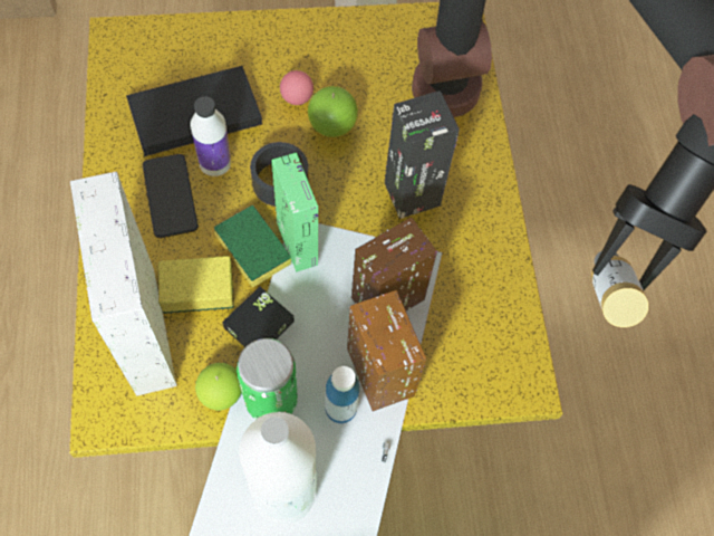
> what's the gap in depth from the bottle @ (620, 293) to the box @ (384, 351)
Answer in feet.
0.7ft
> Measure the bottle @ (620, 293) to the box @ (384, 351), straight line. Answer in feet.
1.1ft
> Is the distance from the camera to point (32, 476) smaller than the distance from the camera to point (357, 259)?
no
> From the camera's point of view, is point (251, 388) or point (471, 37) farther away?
point (471, 37)
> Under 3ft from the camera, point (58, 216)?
no
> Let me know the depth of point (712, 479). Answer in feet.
7.2ft
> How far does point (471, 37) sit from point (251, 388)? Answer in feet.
2.1ft
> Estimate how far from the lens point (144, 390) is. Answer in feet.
4.2ft
